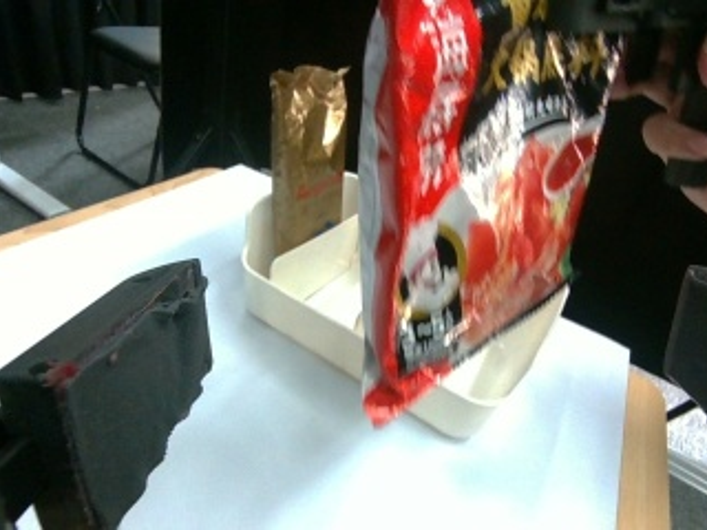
how much farther the gold pouch at x=305, y=142 is than the spot at pixel x=469, y=138	194 mm
sensor-to-spot at pixel x=272, y=179 distance	361 mm
nearest pick (the spot at pixel x=683, y=323, the spot at pixel x=478, y=228)	The spot at pixel x=683, y=323
viewer distance to the spot at pixel x=703, y=319	74 mm
the spot at pixel x=328, y=330 camera depth	347 mm
depth reading for the spot at pixel x=385, y=482	302 mm
the gold pouch at x=305, y=142 ↔ the spot at pixel x=272, y=179 distance	37 mm
